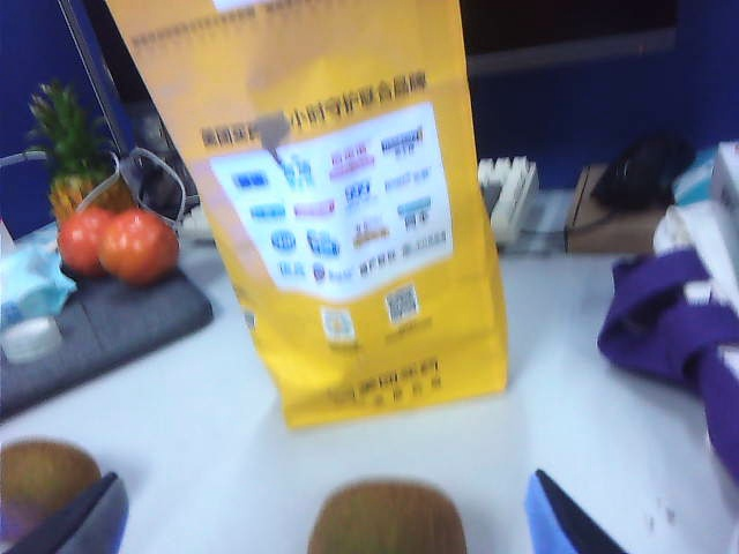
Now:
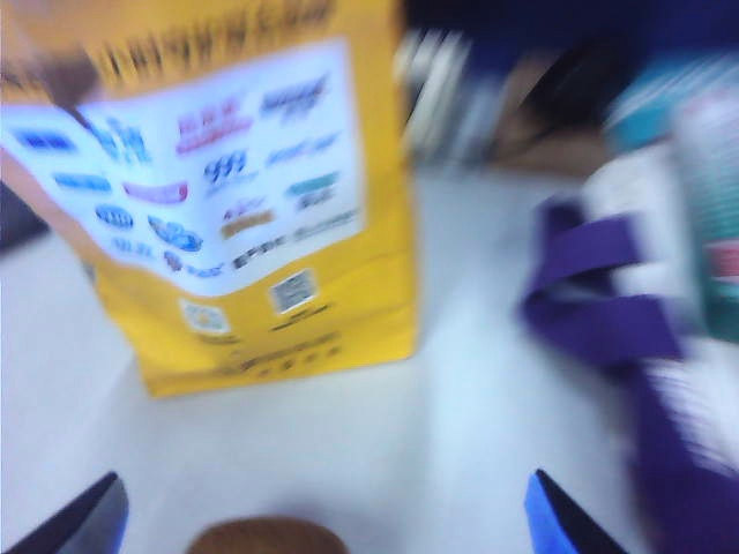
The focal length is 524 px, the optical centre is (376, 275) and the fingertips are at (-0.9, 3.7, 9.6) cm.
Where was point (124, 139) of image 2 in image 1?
[300, 168]
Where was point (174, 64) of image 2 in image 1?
[332, 118]
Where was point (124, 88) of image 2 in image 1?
[302, 134]
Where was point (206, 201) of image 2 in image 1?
[344, 214]
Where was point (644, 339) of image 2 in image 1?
[713, 328]
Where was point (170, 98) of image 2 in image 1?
[327, 141]
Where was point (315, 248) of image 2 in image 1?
[417, 263]
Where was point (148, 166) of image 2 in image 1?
[312, 188]
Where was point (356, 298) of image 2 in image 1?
[451, 319]
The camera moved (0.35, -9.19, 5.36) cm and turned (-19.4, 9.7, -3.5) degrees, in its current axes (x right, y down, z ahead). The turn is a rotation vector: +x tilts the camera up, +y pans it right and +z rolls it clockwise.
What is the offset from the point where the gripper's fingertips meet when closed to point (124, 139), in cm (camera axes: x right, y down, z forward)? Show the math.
Same point in image 1: (300, 168)
Lens distortion: small
With the camera's turn undone = (300, 168) rotated by (19.4, -9.7, 3.5) degrees = (201, -58)
Shift in y = -58 - 139 = -197 px
Pixels from centre = -58 - 275 = -333 px
Depth = (focal length * move down - pixels from centre * move ahead) / shift = (524 * (-9.19) - (-333) * 5.36) / (-197) = (-4815.56 - (-1784.88)) / (-197) = -3030.68 / (-197) = 15.4 cm
Right of the camera = (x - centre x) * depth / focal length = (124 - 376) * 15.4 / 524 = -7.4 cm
Down from the camera = (y - centre y) * depth / focal length = (139 - 275) * 15.4 / 524 = -4.0 cm
Offset = (right, down, depth) - fingertips = (-7.4, -4.0, 15.4) - (-0.9, 3.7, 9.6) = (-6.5, -7.7, 5.8) cm
Between the fingers? no
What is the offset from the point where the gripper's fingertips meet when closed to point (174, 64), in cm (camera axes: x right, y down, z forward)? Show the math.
Same point in image 1: (332, 118)
Lens distortion: small
With the camera's turn undone = (332, 118) rotated by (19.4, -9.7, 3.5) degrees = (241, -123)
Shift in y = -123 - 64 = -187 px
Pixels from centre = -123 - 275 = -398 px
Depth = (focal length * move down - pixels from centre * move ahead) / shift = (524 * (-9.19) - (-398) * 5.36) / (-187) = (-4815.56 - (-2133.28)) / (-187) = -2682.28 / (-187) = 14.3 cm
Right of the camera = (x - centre x) * depth / focal length = (174 - 376) * 14.3 / 524 = -5.5 cm
Down from the camera = (y - centre y) * depth / focal length = (64 - 275) * 14.3 / 524 = -5.8 cm
Offset = (right, down, depth) - fingertips = (-5.5, -5.8, 14.3) - (-0.9, 3.7, 9.6) = (-4.6, -9.5, 4.7) cm
Between the fingers? no
